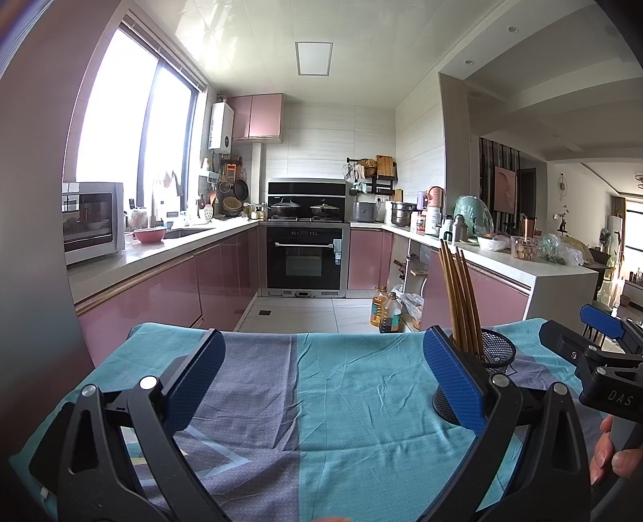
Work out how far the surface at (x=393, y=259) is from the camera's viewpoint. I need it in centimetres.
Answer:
That's 211.5 cm.
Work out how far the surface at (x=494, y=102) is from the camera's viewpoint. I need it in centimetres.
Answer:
That's 179.0 cm.
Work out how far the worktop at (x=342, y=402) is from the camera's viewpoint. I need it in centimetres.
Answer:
That's 26.8 cm.
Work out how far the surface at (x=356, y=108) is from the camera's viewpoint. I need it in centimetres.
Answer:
That's 260.0 cm.
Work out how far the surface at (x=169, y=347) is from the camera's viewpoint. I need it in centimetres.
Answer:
That's 33.0 cm.
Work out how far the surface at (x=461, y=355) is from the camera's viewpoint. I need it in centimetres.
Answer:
That's 8.1 cm.
